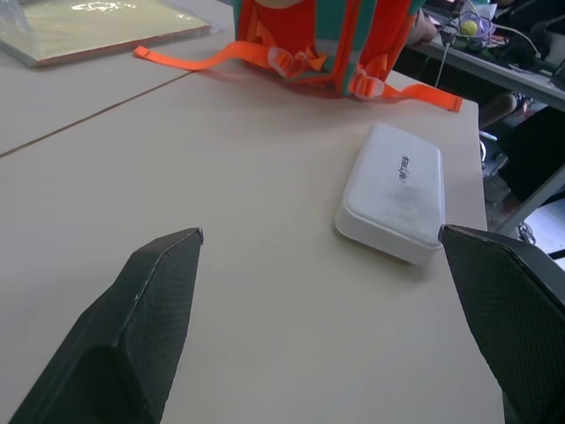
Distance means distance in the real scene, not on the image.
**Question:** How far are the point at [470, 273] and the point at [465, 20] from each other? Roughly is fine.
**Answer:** 119 centimetres

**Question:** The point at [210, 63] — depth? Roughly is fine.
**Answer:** 40 centimetres

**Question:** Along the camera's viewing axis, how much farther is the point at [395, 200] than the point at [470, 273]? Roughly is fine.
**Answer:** 17 centimetres

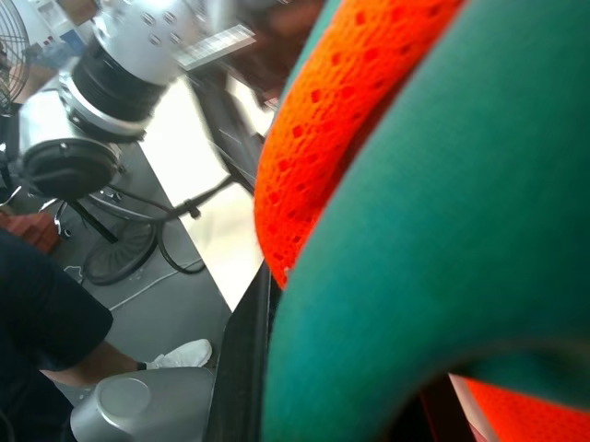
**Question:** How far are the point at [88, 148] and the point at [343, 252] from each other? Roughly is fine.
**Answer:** 25 centimetres

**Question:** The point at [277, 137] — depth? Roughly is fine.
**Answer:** 6 centimetres

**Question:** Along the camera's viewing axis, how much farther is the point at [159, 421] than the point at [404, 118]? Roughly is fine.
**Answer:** 33 centimetres

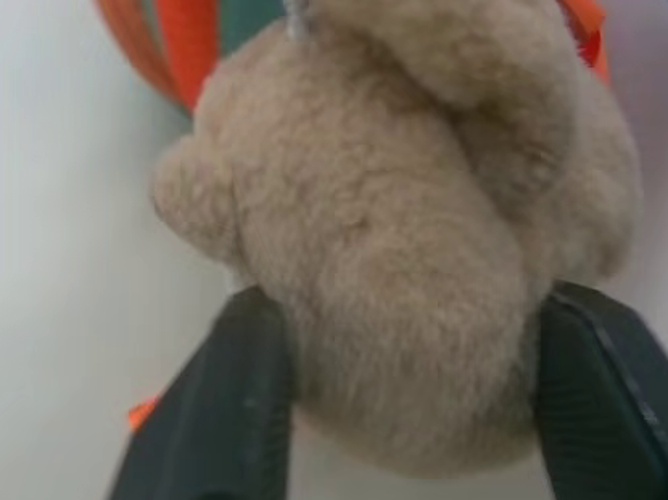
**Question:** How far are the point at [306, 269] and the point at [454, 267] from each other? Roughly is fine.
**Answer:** 2 centimetres

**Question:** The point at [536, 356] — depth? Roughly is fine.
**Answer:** 9 centimetres

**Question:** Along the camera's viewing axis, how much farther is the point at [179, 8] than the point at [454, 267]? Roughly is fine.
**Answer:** 5 centimetres

